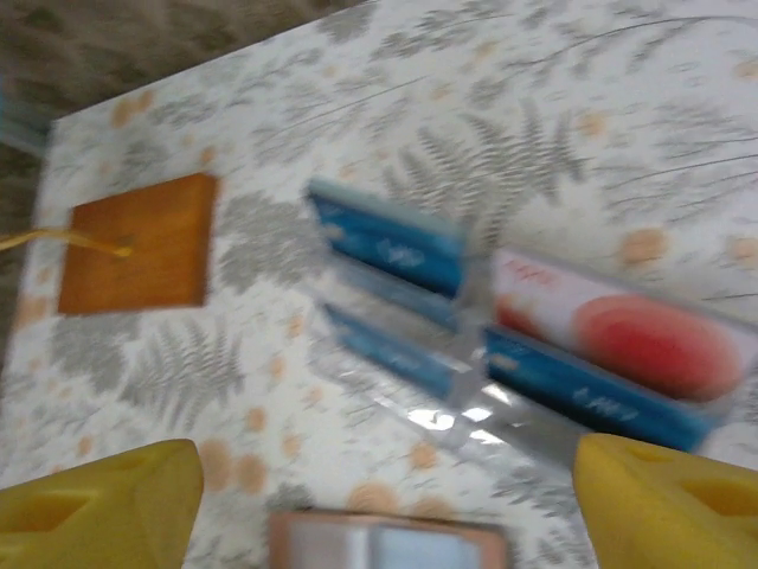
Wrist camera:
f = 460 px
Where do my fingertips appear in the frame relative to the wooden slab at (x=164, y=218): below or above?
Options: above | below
below
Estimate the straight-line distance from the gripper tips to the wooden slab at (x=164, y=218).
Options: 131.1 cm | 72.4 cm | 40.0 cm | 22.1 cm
40.0 cm
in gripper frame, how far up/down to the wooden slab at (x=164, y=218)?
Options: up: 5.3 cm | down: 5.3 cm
down: 5.3 cm
